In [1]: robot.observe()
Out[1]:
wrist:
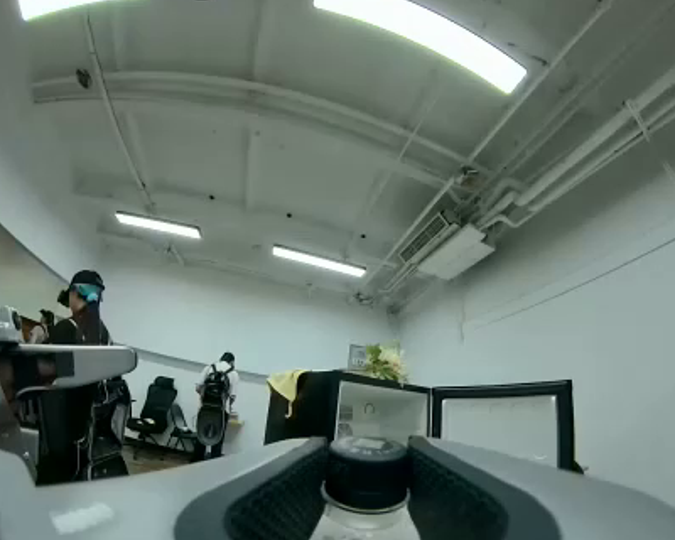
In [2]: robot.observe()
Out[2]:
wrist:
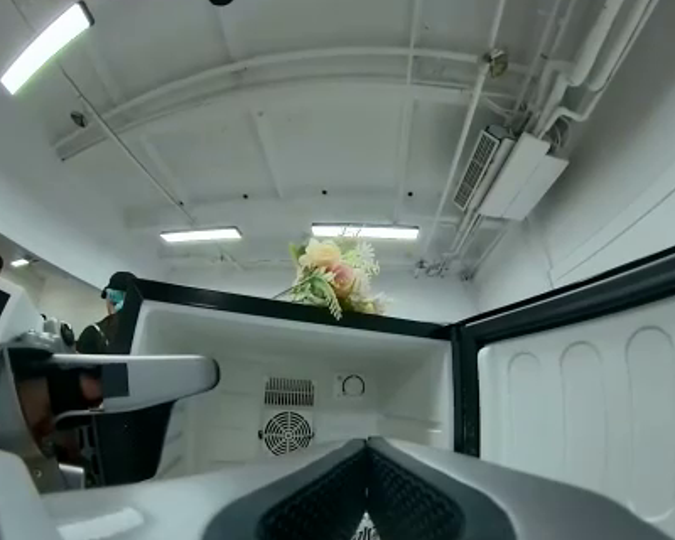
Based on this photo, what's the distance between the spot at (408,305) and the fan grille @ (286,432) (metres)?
Just about 3.78 m.
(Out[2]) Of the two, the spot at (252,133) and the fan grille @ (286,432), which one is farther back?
Farther: the spot at (252,133)
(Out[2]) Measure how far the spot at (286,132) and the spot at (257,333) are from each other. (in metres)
roughly 2.70 m
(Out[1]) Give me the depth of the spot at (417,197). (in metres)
The camera is 2.86 m from the spot at (417,197).
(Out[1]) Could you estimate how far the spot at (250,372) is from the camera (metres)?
That's 3.69 m.
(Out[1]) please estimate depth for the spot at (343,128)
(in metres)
2.36 m or so.
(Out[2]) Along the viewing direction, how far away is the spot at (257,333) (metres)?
0.28 m.
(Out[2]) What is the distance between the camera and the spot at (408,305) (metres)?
3.95 m or so.
